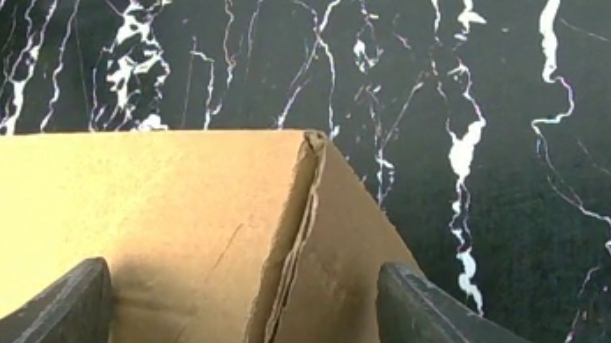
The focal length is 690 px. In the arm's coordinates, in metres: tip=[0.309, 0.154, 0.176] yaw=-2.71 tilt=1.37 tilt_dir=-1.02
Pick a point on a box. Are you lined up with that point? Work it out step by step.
Box: at (247, 243)
Going straight down, the gripper lands at: (243, 278)
Error right in the picture ≈ 0.010 m
Error up in the picture ≈ 0.001 m
Picture right, in the arm's axes = (cos(yaw), sin(yaw)) = (cos(-2.71), sin(-2.71)) = (-0.908, -0.418)
Picture up, in the arm's axes = (-sin(yaw), cos(yaw)) = (0.418, -0.908)
Move = error right · picture right + error up · picture up = 0.010 · (-0.908, -0.418) + 0.001 · (0.418, -0.908) = (-0.009, -0.005) m
Target = tip + move = (0.309, 0.154) + (-0.009, -0.005) = (0.300, 0.149) m
Length of the move = √((-0.009)² + (-0.005)²) = 0.010 m
Lined up (within 0.02 m)? 0.010 < 0.02, so yes
